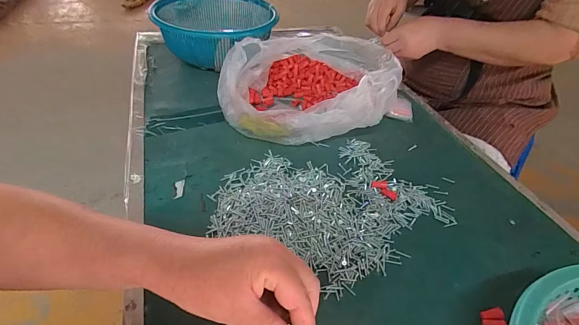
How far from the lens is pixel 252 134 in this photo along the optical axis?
1.863ft

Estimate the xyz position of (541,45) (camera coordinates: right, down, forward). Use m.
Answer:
(0.499, -0.232, 0.635)

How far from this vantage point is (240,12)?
93.8 centimetres

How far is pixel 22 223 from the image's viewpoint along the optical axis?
25.4 cm

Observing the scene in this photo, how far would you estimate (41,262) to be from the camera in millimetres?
253

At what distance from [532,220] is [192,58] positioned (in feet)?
2.444

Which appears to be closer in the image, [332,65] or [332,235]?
[332,235]

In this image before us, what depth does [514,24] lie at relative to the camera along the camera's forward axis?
2.086 ft

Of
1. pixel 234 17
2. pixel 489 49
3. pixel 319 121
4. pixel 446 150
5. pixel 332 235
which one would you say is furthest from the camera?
pixel 234 17

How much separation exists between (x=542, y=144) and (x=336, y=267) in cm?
223.5

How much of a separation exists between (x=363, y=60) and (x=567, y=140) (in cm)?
216.7

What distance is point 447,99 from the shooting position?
2.595 ft

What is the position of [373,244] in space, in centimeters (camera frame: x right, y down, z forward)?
(10.8, 10.6, 41.5)

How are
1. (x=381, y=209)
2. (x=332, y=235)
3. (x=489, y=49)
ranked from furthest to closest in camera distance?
(x=489, y=49), (x=381, y=209), (x=332, y=235)

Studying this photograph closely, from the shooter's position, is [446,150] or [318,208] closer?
[318,208]

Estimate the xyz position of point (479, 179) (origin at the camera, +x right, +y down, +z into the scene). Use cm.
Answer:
(31.9, 2.8, 54.0)

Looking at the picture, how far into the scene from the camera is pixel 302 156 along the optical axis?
0.547m

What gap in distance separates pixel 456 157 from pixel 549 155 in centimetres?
181.6

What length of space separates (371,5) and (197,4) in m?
0.511

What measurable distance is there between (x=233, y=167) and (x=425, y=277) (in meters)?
0.314

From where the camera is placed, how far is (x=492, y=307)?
0.366 meters

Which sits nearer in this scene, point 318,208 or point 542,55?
point 318,208

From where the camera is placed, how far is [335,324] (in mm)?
340
